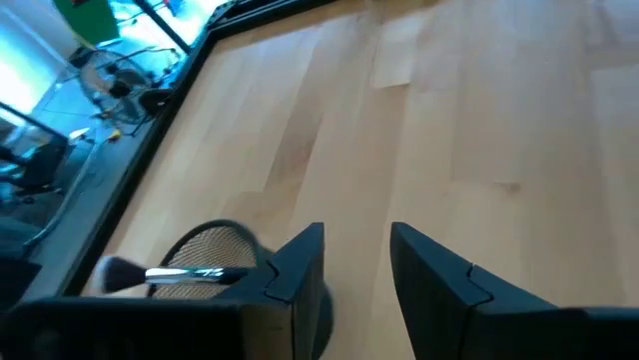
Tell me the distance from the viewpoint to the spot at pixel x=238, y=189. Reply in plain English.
365 mm or so.
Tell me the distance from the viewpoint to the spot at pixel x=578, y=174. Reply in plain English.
214 mm or so.
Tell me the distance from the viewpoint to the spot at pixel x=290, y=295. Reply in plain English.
61 mm or so.
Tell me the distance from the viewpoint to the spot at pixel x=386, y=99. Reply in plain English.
330 mm or so.
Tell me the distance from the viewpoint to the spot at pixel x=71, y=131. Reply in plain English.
3363 mm or so.
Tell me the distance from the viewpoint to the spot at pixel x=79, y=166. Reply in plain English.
3015 mm or so.
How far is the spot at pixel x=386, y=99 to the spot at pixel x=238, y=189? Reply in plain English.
approx 189 mm
